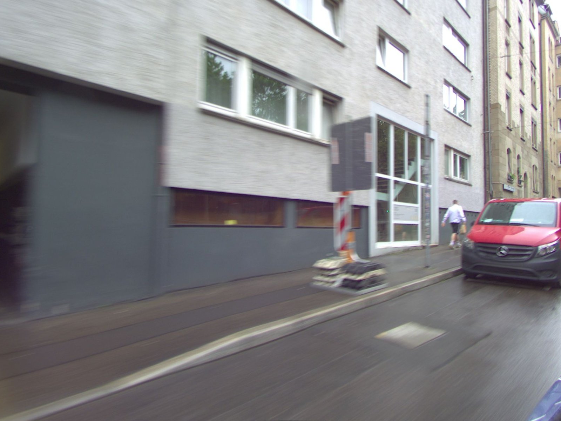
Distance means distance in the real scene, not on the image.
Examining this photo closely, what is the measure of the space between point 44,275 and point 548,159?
38.5 metres

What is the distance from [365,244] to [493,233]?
356cm

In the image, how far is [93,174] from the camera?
5.16 m

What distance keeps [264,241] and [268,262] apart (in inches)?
17.5

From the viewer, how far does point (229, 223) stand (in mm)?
7128

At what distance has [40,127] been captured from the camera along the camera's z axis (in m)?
4.73

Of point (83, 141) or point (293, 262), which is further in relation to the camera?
point (293, 262)

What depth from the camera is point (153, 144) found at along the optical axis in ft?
18.8

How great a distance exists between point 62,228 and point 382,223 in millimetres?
12733

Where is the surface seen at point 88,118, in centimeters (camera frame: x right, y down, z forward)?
(-278, -128, 511)

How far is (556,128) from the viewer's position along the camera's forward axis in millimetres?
33167

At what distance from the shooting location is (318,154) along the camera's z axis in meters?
8.72

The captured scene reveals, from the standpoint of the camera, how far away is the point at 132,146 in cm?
551

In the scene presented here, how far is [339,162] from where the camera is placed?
6.54 meters

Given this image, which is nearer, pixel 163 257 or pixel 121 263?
pixel 121 263

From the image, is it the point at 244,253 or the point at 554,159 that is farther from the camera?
the point at 554,159

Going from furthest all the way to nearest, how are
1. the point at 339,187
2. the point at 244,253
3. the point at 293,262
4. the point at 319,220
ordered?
the point at 319,220
the point at 293,262
the point at 244,253
the point at 339,187

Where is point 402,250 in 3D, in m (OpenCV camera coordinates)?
(4.07, 1.27, 11.50)

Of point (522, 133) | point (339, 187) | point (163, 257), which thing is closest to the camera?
point (163, 257)

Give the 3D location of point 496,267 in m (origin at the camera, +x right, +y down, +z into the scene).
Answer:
(4.40, 1.11, 6.99)

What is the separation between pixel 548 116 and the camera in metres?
31.2

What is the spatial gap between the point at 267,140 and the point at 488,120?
61.3 feet

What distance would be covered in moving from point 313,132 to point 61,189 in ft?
18.6
